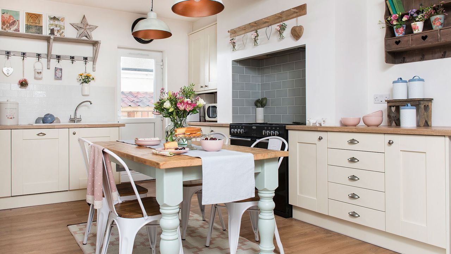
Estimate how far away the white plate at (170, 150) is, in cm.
206.1
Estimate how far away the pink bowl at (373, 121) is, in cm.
296.5
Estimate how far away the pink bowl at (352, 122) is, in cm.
302.9
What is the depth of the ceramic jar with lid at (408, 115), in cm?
278.1
